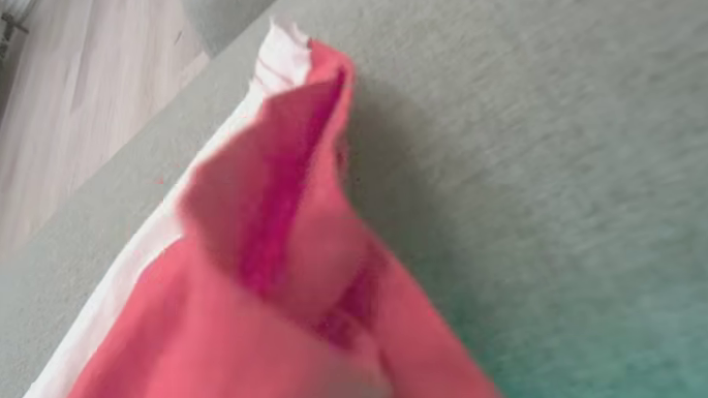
1. Let me check the distance from the surface at (x=443, y=105) to the surface at (x=540, y=40). (Unit: millimetres) Answer in JSON.
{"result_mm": 24}
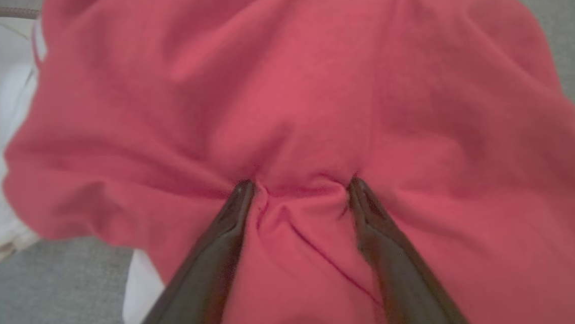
2. Let me check the distance from the surface at (x=34, y=321) to the surface at (x=59, y=300). (Unit: millimetres) Answer in JSON.
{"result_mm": 17}
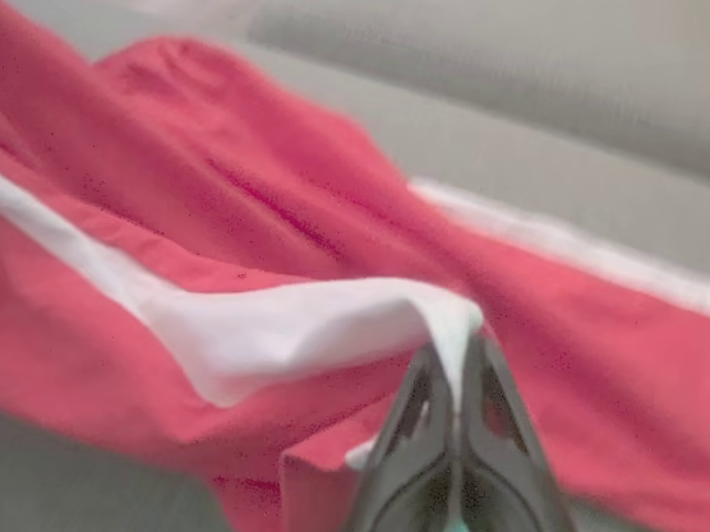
3. Let me check the distance from the surface at (x=544, y=342) to the surface at (x=533, y=379). (Unit: millimetres) Answer in JSON.
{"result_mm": 14}
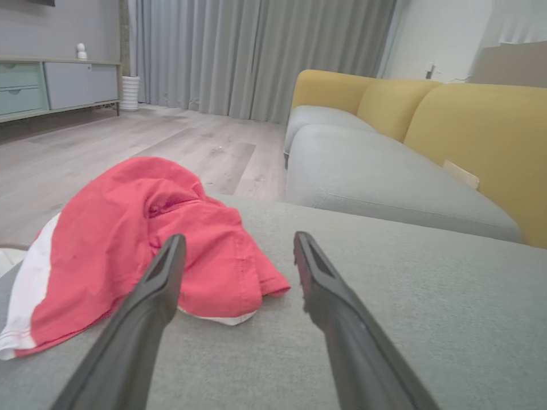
4. Let me check the distance from the surface at (x=294, y=39) to the surface at (x=81, y=95). (Unit: millimetres) Answer in JSON.
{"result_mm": 2521}
